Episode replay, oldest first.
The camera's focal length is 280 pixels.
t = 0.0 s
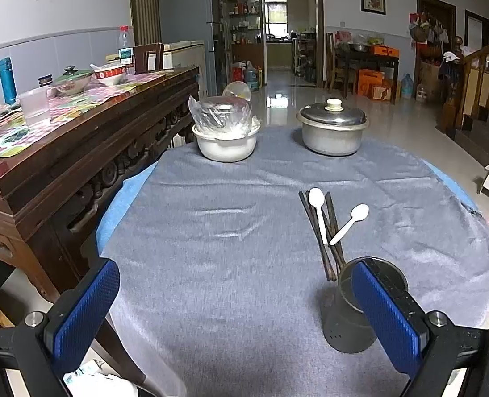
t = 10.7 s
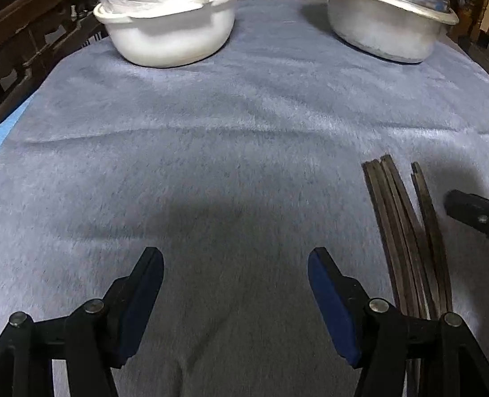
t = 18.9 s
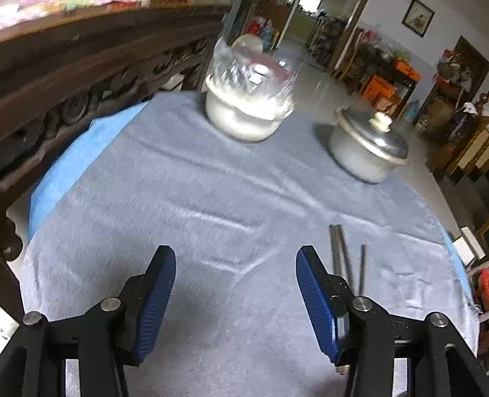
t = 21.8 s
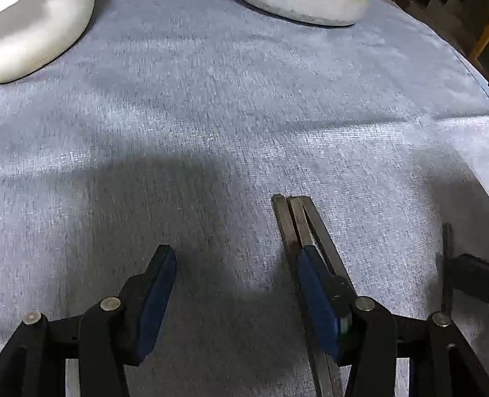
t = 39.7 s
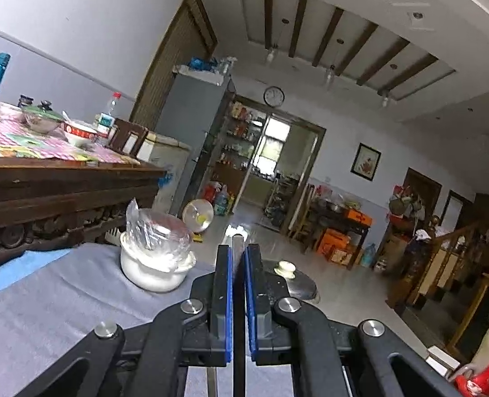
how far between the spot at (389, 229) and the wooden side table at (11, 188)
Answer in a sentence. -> It's about 544.6 cm.
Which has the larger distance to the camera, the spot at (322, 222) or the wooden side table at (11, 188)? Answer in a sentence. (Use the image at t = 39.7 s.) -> That would be the spot at (322, 222).
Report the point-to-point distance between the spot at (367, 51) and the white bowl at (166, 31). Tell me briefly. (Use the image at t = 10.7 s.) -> About 26.2 cm apart.
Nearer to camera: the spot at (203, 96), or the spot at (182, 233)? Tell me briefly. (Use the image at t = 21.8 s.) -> The spot at (182, 233), by the look of it.
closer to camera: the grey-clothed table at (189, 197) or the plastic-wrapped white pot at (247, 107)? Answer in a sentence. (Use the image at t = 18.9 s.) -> The closer one is the grey-clothed table.
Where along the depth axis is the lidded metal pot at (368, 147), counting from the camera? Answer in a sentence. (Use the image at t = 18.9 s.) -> It's about 52.5 cm away.
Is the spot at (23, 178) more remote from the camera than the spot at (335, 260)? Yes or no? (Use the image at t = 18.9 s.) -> No.
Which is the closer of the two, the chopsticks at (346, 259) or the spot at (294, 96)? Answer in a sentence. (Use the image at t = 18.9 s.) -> The chopsticks at (346, 259) are nearer the lens.
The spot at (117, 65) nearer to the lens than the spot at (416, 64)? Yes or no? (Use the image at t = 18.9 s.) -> Yes.
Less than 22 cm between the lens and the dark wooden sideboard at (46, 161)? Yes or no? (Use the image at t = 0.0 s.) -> No.
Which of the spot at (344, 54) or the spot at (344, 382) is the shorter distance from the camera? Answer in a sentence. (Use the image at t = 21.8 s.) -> I'd say the spot at (344, 382).
